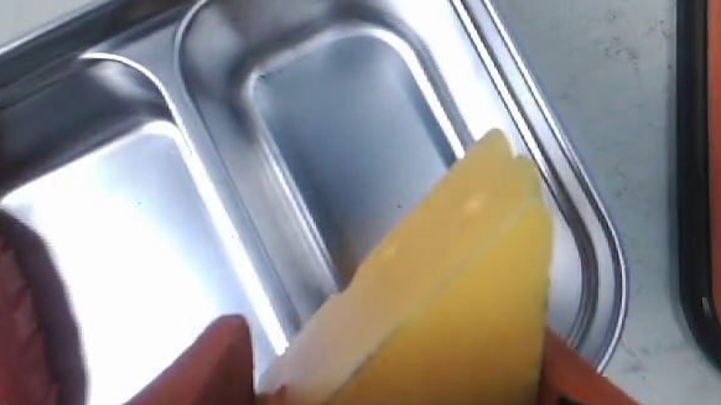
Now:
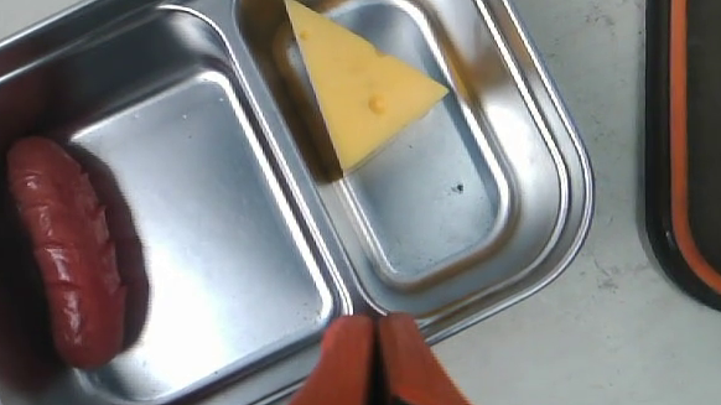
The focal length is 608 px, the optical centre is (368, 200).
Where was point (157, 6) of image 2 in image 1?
[81, 56]
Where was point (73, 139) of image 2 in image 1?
out of view
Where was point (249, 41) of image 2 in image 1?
[198, 94]
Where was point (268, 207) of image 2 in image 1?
[231, 282]
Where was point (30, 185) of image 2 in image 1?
out of view
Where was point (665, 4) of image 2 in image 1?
[700, 35]
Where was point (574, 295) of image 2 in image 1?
hidden
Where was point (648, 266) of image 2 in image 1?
[683, 346]
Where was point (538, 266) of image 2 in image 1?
hidden
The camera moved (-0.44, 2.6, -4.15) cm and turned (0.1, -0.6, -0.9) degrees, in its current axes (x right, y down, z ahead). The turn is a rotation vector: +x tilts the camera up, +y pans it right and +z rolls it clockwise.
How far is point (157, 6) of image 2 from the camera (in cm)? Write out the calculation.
Match in image 1: (81, 56)
Lens distortion: small
Without the rotation = (81, 56) rotated by (-0.1, 0.6, 0.9) degrees = (91, 53)
Parallax in x = 91 - 157 = -66 px
Pixels from centre = 91 - 368 = -277 px
Depth = (focal length * move right - pixels from centre * move ahead) / parallax = (608 * (-0.44) - (-277) * (-4.15)) / (-66) = (-267.52 - 1149.55) / (-66) = -1417.07 / (-66) = 21.5 cm
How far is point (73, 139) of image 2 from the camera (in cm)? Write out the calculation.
Match in image 1: out of view, so can't triangulate
Depth by eye ~ 26.0 cm
